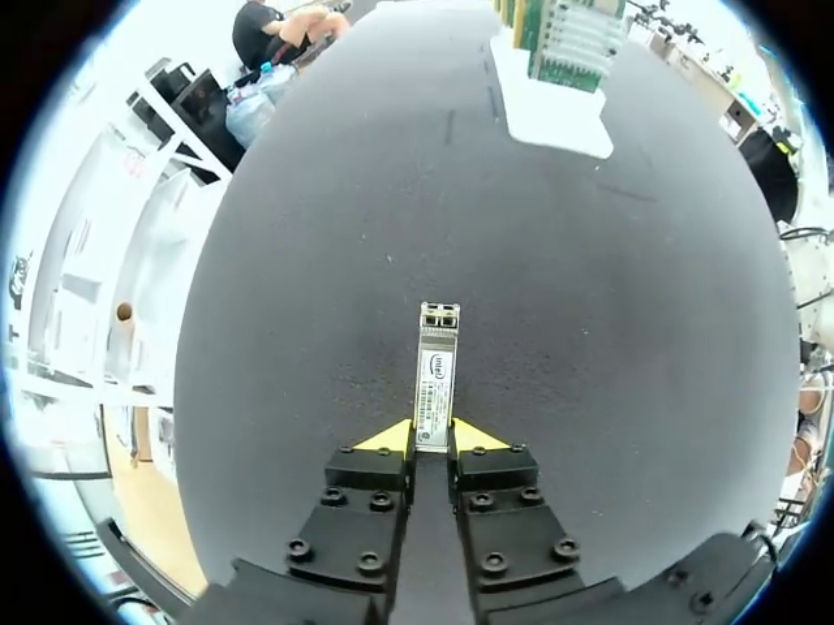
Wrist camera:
the optical module at (434, 376) width, estimated:
1.4 centimetres
the optical module at (434, 376) depth value:
10.2 centimetres
